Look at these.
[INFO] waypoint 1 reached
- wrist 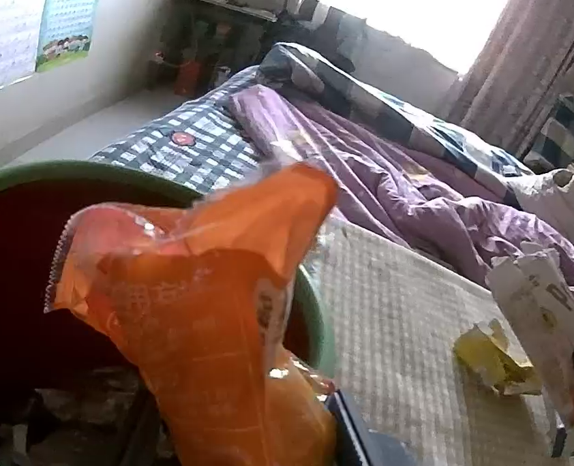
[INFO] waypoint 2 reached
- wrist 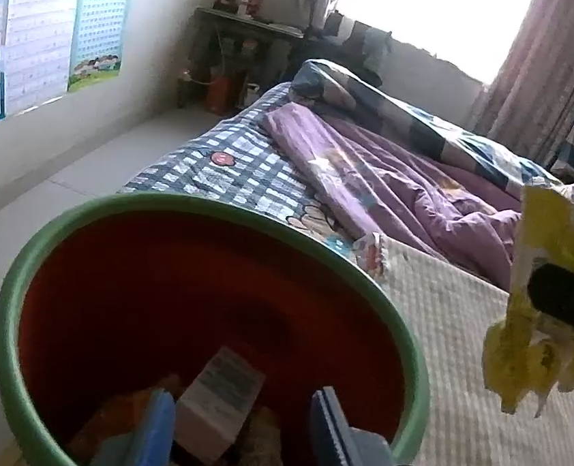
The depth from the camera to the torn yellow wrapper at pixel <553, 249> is 15.2 centimetres.
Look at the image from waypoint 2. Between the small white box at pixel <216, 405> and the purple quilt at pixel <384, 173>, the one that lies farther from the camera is the purple quilt.
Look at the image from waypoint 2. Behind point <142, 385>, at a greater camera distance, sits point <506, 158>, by 150.6 centimetres.
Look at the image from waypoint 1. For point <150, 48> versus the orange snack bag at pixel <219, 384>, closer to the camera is the orange snack bag at pixel <219, 384>.
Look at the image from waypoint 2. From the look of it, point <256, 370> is 35.6 centimetres from the camera.
